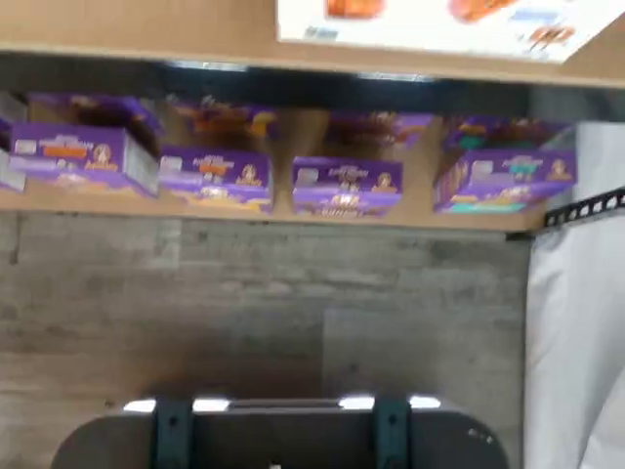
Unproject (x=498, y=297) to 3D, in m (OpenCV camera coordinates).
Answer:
(0.304, 0.089, 1.010)

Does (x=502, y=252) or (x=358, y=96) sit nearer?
(x=358, y=96)

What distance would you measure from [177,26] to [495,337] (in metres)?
0.848

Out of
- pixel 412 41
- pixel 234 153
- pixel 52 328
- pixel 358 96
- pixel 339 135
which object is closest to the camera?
pixel 412 41

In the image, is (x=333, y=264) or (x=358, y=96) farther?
(x=333, y=264)

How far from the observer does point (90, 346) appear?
975mm

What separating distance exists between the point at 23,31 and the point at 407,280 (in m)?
0.796

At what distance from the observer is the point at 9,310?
0.974m

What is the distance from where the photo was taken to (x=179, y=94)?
33.5cm

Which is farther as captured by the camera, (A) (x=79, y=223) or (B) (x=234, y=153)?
(A) (x=79, y=223)

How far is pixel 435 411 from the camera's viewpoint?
26.22 inches

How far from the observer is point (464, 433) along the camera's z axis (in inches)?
26.08

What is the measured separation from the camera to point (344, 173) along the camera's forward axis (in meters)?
0.740

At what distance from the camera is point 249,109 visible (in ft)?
2.642

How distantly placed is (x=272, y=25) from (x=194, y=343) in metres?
0.768

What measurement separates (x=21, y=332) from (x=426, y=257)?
68.3 centimetres

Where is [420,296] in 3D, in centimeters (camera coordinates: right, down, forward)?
(17.0, 8.8, 100.5)

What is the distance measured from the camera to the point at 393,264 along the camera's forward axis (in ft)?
3.303

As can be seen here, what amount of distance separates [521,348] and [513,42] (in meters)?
0.819

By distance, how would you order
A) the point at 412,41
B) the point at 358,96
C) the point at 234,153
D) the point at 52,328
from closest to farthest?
the point at 412,41 < the point at 358,96 < the point at 234,153 < the point at 52,328

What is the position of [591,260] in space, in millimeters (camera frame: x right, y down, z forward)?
(435, 24, 954)

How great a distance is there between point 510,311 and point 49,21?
0.884 meters

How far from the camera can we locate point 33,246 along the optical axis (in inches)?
38.67
